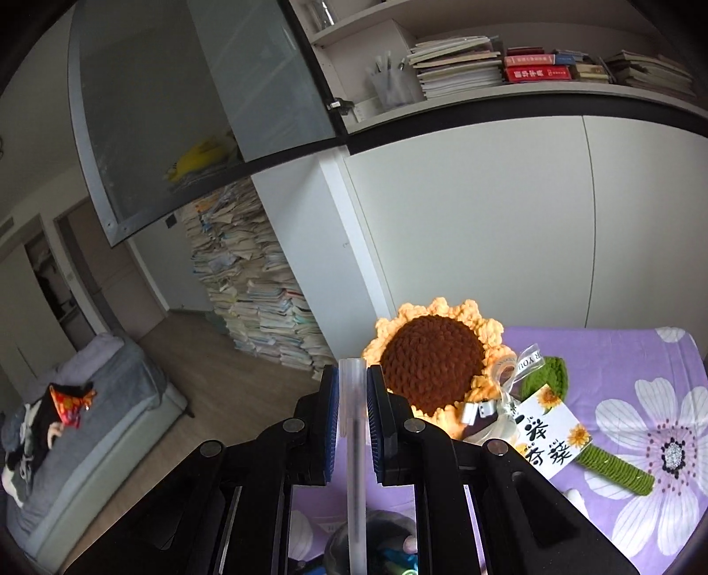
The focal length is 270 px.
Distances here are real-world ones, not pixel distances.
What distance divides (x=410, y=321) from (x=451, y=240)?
28.7 centimetres

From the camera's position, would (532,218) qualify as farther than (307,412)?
Yes

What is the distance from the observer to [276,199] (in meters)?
0.642

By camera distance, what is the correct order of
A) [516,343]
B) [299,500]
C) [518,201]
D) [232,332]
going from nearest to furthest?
[299,500]
[516,343]
[518,201]
[232,332]

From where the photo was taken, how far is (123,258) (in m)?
2.583

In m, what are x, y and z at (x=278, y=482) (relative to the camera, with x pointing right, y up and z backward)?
(-0.018, -0.043, -0.053)

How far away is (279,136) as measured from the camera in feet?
1.341

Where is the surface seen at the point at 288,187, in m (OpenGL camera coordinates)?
(-0.150, 0.275, -0.598)

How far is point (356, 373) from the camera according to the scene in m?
0.117

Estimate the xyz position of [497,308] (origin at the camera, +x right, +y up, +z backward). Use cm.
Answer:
(34.6, -1.3, -58.5)

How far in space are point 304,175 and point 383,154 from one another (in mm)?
182

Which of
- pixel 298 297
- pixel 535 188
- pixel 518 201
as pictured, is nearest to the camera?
pixel 535 188

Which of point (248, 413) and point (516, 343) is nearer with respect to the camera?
point (516, 343)

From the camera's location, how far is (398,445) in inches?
2.87

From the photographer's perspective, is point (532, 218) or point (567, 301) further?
point (567, 301)

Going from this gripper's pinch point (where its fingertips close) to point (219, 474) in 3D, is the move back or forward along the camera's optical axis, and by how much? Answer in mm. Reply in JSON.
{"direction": "back", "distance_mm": 73}

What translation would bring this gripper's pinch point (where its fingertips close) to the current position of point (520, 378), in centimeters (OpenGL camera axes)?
(18.6, -4.8, -12.4)

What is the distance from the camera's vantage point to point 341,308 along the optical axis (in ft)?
2.493

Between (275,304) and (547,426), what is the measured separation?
103.7 centimetres

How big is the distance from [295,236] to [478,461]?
0.685 m

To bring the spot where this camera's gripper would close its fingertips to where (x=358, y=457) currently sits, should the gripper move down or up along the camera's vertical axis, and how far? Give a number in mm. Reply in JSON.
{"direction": "down", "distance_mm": 37}

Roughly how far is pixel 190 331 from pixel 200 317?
0.245m

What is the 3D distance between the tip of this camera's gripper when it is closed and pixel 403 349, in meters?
0.195

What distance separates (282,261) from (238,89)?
0.585 m

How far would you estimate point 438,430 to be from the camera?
0.243ft

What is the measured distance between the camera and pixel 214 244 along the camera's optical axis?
43.59 inches

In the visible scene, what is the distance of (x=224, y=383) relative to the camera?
1.387 metres
